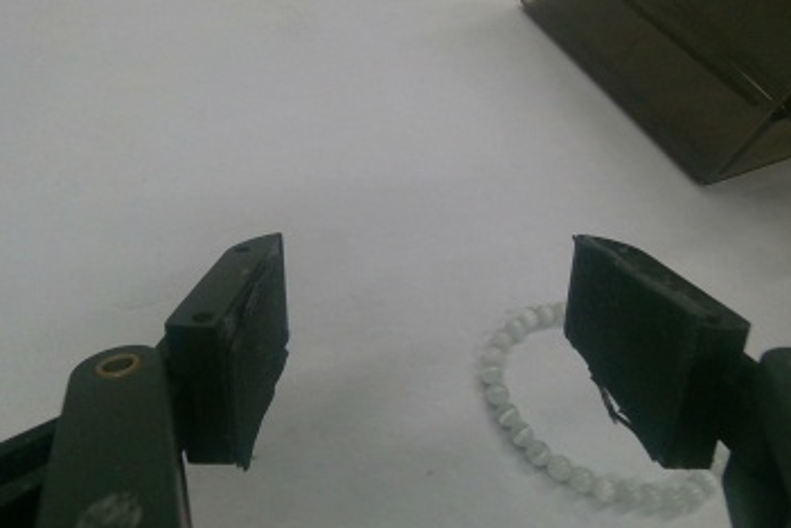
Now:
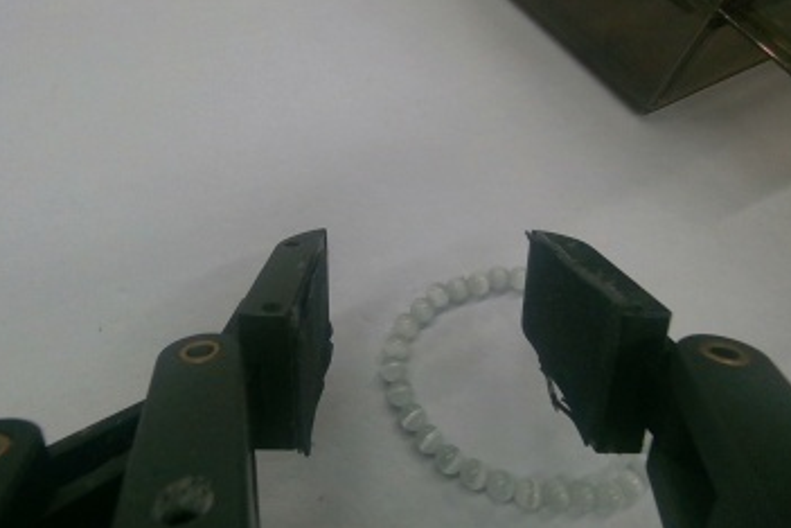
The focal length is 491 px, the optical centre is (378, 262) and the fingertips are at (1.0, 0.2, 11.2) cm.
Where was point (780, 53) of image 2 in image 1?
out of view
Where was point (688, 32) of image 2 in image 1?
[751, 121]
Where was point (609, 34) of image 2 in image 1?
[677, 113]
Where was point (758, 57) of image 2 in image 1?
out of view
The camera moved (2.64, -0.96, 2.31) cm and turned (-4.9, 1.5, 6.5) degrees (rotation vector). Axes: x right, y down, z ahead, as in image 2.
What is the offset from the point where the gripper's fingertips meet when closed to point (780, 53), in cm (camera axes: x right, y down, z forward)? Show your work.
Match in image 1: out of view, so can't triangulate
Depth by eye ≈ 12.8 cm
Right of the camera = (x - centre x) × depth / focal length = (780 - 378) × 12.8 / 491 = 10.5 cm
Down from the camera = (y - centre y) × depth / focal length = (53 - 262) × 12.8 / 491 = -5.4 cm
From the fingertips = (right, down, depth) - fingertips = (10.5, -5.4, 12.8) - (1.0, 0.2, 11.2) = (9.5, -5.6, 1.6) cm
Would the fingertips close on that exact spot? no
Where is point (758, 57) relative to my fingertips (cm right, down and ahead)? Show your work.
Match in image 1: out of view, so can't triangulate
Depth by eye ≈ 17.0 cm
Right of the camera ≈ 13.3 cm
Down from the camera ≈ -7.2 cm
From the fingertips = (right, down, depth) - fingertips = (13.3, -7.2, 17.0) - (1.0, 0.2, 11.2) = (12.3, -7.4, 5.8) cm
Would the fingertips close on that exact spot? no
